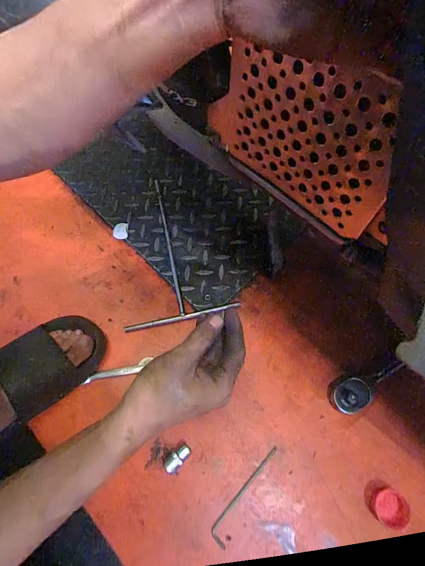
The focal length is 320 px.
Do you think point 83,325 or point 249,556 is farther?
point 83,325

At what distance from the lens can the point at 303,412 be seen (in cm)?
46.9

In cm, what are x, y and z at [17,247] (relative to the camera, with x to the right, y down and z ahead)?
(-36.8, -6.7, 59.5)

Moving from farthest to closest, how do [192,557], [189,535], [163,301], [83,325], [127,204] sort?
[127,204] > [163,301] > [83,325] > [189,535] > [192,557]

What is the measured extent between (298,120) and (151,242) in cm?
39.0

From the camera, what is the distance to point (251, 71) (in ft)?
0.873

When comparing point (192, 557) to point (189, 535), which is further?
point (189, 535)

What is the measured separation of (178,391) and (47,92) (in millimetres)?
232

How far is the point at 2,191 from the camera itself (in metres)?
0.640

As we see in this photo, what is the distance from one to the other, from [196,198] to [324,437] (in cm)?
47.8

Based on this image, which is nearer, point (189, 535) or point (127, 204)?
point (189, 535)

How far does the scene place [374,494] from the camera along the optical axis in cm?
42.3

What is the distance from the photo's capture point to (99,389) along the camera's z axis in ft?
1.642

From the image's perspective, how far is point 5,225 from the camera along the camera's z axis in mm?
610

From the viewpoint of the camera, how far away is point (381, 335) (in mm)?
513

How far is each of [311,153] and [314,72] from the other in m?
0.062

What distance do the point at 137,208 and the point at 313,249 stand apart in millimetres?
355

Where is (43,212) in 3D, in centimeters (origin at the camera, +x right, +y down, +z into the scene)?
(-33.5, -14.1, 62.4)

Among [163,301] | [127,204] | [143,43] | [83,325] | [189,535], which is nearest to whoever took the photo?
[143,43]

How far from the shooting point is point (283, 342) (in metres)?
0.517

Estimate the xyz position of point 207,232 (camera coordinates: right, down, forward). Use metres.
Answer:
(-0.009, -0.096, 0.606)

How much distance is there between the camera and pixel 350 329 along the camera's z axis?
0.522 metres

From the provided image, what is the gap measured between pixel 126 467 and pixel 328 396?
1.060 feet
